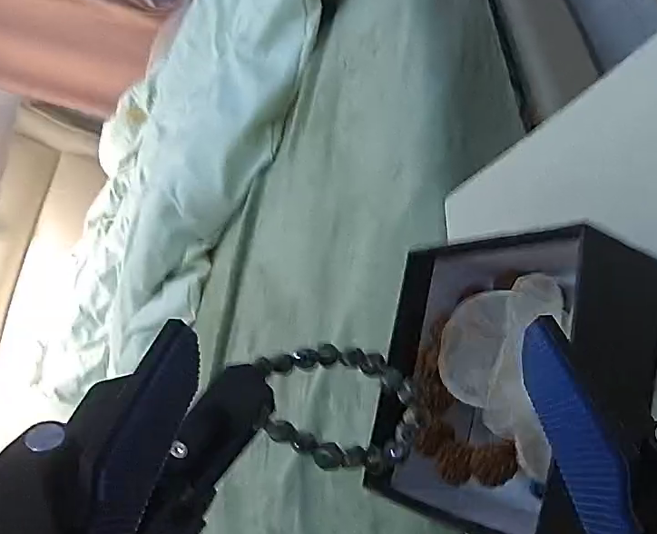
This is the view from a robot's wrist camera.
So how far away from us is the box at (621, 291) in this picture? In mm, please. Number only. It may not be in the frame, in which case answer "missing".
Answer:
182
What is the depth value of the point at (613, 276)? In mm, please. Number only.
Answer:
181
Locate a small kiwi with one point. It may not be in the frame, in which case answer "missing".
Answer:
missing
